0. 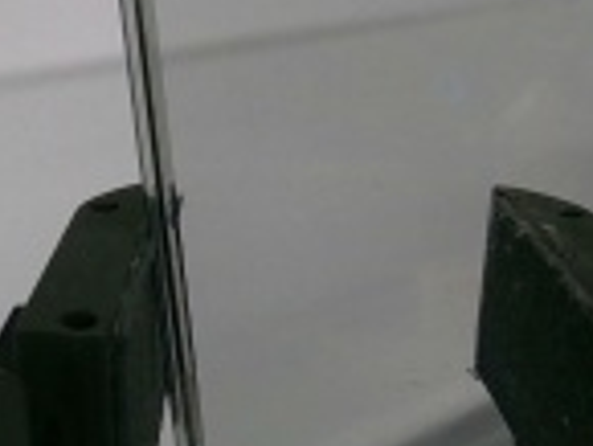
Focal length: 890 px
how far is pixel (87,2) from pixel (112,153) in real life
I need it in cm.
~5.4 centimeters
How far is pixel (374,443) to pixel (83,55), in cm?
~13.9 centimeters
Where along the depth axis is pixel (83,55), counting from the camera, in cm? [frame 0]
~22.3 centimeters
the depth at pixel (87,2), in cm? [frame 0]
~23.7 centimeters
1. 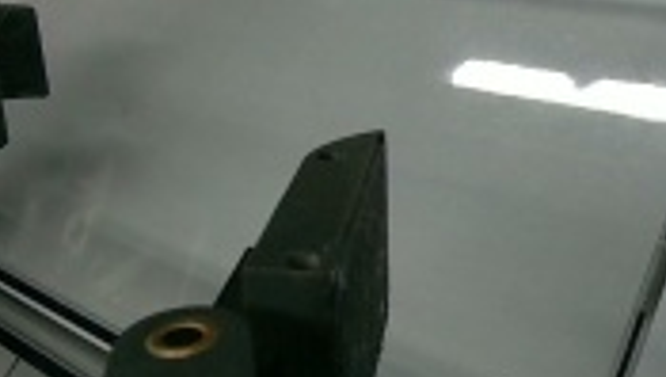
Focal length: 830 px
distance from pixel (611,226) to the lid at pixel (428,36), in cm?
~7.2 centimeters
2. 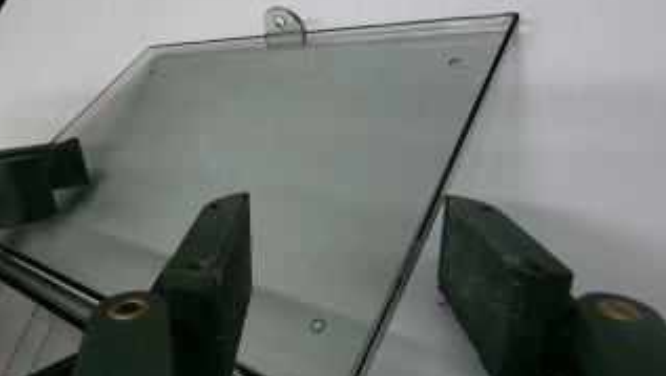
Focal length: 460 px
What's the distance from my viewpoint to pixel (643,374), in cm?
~5.5 centimeters
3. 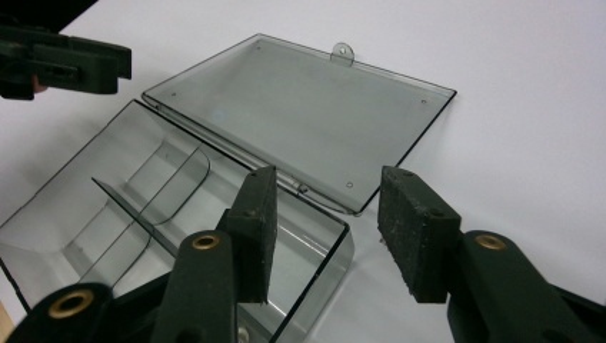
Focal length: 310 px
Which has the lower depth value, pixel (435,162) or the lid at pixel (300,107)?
Pixel (435,162)
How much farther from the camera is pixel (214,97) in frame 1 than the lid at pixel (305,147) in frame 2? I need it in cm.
5.6 centimeters
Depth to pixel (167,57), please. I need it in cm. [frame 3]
~31.4 centimeters
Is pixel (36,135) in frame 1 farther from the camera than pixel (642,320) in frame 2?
Yes
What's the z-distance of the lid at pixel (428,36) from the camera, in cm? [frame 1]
~18.7 centimeters
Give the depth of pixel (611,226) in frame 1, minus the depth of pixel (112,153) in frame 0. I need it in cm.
-7.3 centimeters
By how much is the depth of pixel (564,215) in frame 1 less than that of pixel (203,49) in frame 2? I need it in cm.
8.1 centimeters
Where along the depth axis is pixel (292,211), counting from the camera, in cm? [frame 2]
~15.5 centimeters
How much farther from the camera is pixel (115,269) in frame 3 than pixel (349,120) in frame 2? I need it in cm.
3.5 centimeters
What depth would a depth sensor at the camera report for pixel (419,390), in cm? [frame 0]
~13.0 centimeters
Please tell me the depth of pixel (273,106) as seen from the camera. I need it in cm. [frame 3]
~24.4 centimeters
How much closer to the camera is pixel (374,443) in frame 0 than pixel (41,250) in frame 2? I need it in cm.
8.9 centimeters
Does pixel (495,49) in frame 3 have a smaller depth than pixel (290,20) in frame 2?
No
